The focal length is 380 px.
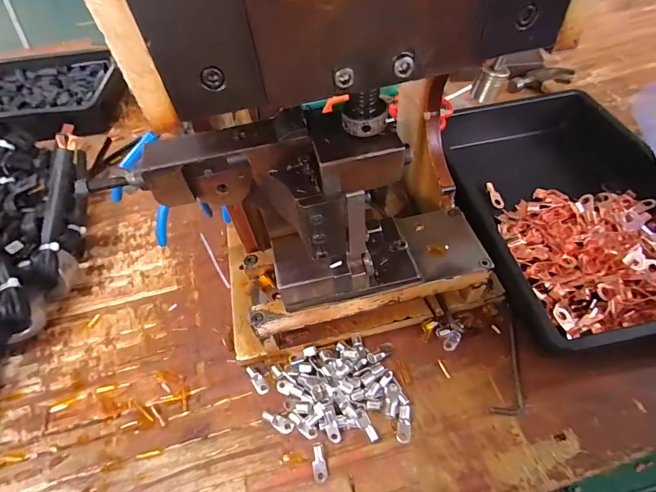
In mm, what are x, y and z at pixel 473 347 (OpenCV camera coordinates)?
(152, 106, 393)

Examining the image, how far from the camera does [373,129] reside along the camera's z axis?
0.760 ft

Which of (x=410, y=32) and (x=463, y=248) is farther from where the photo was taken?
(x=463, y=248)

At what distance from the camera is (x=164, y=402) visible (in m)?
0.393

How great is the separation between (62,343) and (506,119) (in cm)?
76.6

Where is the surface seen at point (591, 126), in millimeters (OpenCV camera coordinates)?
(370, -168, 530)

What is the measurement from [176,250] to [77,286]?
0.430ft

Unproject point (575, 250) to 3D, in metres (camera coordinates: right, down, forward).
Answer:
(0.279, 0.006, 0.425)

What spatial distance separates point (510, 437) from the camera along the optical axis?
13.45 inches

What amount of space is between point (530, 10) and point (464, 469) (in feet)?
1.141

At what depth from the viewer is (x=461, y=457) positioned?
33.9 centimetres

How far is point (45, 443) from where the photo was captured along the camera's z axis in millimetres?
380

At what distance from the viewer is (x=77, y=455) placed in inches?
14.63

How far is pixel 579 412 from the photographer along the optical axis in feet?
1.142

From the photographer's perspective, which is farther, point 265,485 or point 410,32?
point 265,485

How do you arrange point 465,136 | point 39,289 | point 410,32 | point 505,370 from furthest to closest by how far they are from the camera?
point 465,136, point 39,289, point 505,370, point 410,32

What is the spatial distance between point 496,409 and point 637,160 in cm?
36.0

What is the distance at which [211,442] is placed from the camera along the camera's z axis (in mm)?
368

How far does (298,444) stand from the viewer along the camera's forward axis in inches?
14.11

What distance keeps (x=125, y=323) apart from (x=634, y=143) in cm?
66.1

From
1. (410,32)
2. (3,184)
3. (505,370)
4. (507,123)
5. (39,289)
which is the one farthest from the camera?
(507,123)

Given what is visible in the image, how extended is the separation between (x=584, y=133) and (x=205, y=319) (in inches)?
23.10

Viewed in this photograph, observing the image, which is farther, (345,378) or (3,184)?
(3,184)
